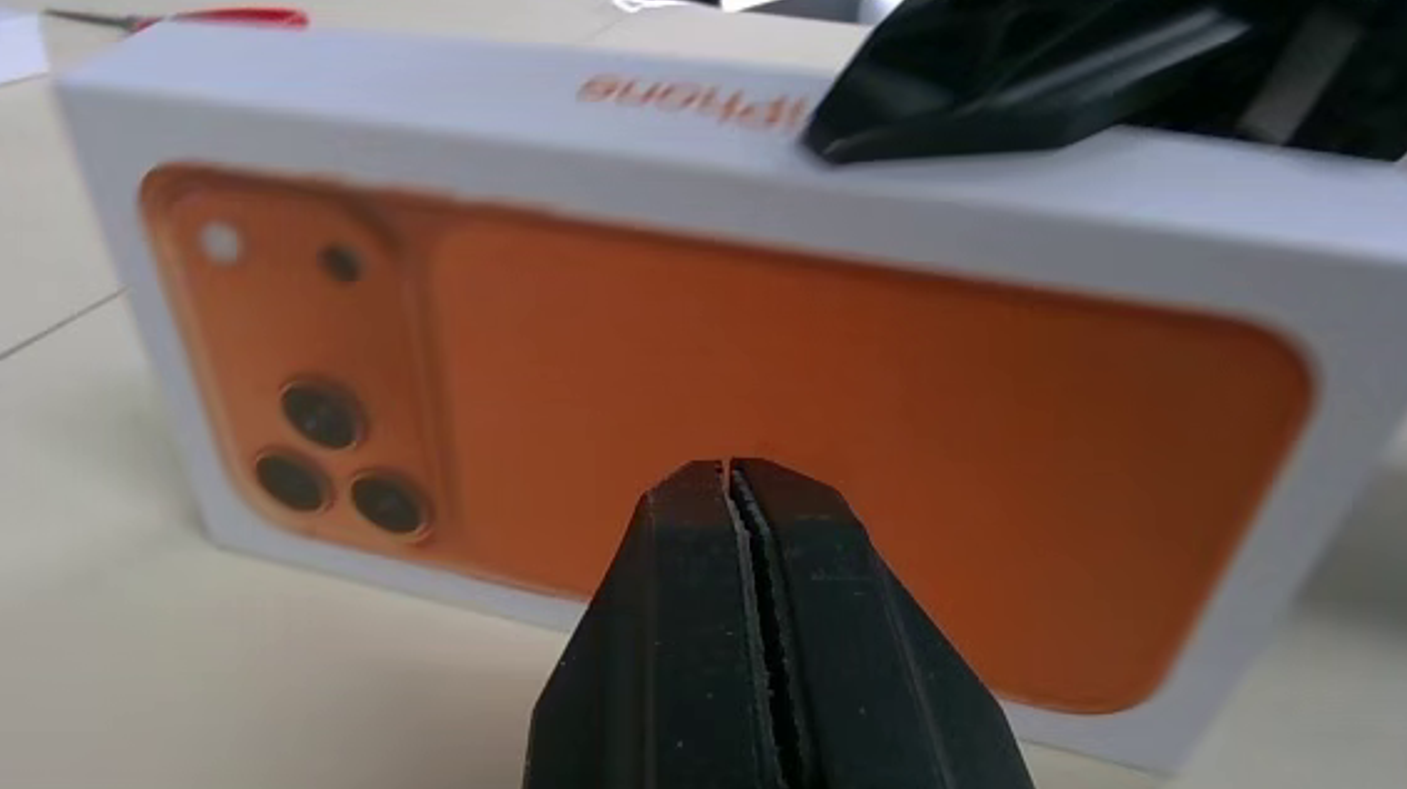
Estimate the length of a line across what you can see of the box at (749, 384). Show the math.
Actual size ≈ 17.5 cm
Endpoints: (128, 286), (1360, 481)
Size in pixels = √((1360 - 128)² + (481 - 286)²) = 1247 px
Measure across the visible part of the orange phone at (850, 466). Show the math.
Actual size ≈ 15.7 cm
Endpoints: (193, 362), (1243, 529)
Size in pixels = √((1243 - 193)² + (529 - 362)²) = 1063 px
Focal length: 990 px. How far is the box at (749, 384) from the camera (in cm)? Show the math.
Depth = focal length · actual size / size in pixels = 990 · 17.5 / 1247 = 13.9 cm
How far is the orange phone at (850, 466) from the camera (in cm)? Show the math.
Depth = focal length · actual size / size in pixels = 990 · 15.7 / 1063 = 14.6 cm
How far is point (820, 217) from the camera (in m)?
0.116
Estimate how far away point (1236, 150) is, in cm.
12.1
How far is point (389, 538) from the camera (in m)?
0.174
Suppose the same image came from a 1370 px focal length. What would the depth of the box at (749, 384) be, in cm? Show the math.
Depth = focal length · actual size / size in pixels = 1370 · 17.5 / 1247 = 19.2 cm
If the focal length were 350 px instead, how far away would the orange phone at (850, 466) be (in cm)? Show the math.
Depth = focal length · actual size / size in pixels = 350 · 15.7 / 1063 = 5.2 cm
